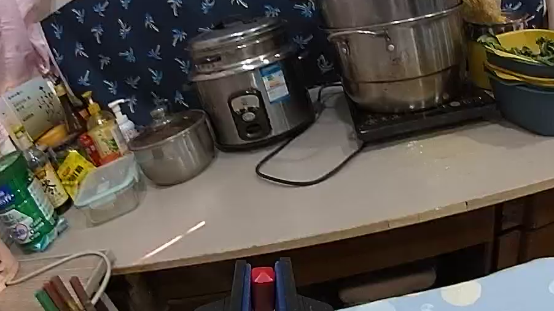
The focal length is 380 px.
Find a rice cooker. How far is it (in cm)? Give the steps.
Position in the image: (248, 81)
Edges: (198, 95), (300, 68)
Size in the image = √((300 − 198)² + (95 − 68)²) = 106 px
Real size ≈ 22.5 cm
Depth = focal length × real size ÷ size in the image = 380 × 22.5 ÷ 106 = 80.7 cm
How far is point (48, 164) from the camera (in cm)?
85.5
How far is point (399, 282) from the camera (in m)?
0.713
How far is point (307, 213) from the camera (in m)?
0.572
